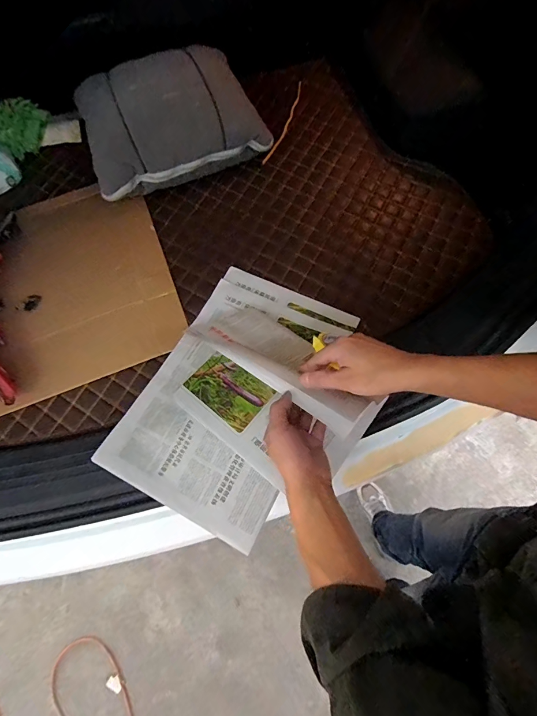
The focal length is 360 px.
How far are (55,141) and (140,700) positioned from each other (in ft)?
5.25

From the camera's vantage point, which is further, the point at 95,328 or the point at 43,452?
the point at 95,328

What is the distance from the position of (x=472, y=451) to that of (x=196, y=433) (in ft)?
3.76

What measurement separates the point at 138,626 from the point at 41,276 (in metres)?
1.18

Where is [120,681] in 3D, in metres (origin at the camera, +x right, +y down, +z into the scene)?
(-0.467, 1.019, 1.123)

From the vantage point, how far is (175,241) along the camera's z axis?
0.73 m

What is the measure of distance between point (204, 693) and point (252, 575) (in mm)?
366

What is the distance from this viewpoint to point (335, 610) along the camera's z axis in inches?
12.07

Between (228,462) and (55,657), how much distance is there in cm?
123.1

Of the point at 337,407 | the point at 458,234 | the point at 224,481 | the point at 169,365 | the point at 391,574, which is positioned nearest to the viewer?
the point at 337,407

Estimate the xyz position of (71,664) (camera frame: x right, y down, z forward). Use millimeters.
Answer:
(-644, 1003, 1164)

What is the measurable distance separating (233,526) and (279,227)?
56.2 cm

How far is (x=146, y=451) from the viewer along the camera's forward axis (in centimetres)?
55.8

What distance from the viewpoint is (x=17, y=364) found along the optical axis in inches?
25.05

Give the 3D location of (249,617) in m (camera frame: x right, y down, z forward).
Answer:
(-0.063, 0.851, 1.168)

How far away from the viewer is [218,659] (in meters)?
1.15

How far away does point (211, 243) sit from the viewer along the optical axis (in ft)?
2.40

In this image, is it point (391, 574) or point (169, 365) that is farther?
point (391, 574)

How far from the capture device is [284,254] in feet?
2.33

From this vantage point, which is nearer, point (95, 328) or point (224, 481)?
point (224, 481)

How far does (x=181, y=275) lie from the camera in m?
0.70

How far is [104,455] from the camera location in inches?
21.60

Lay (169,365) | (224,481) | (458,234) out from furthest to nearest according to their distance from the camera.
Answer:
1. (458,234)
2. (169,365)
3. (224,481)
